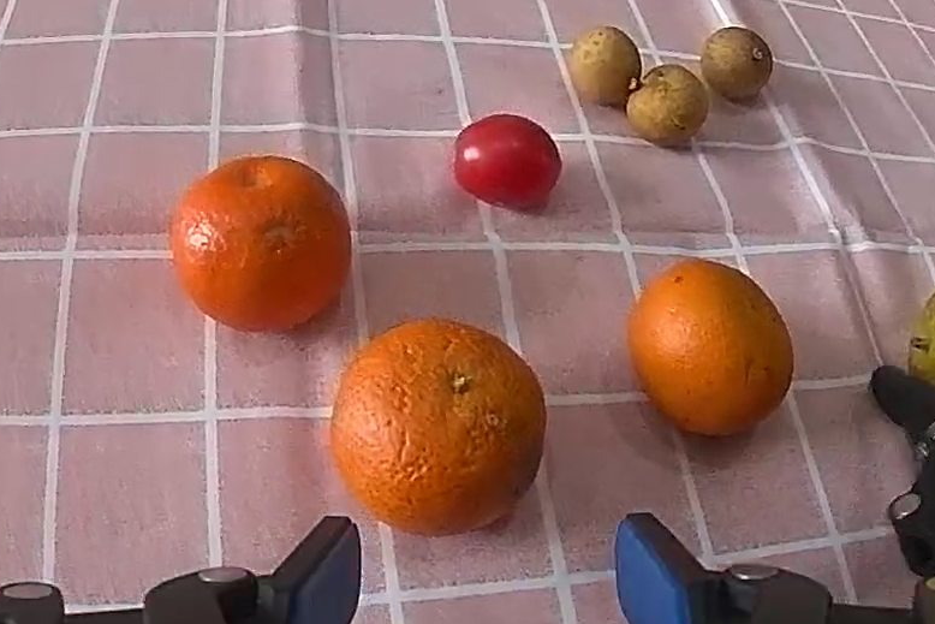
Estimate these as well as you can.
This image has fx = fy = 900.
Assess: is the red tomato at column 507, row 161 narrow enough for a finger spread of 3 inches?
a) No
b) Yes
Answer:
b
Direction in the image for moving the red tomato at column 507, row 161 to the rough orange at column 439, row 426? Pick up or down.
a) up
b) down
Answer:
b
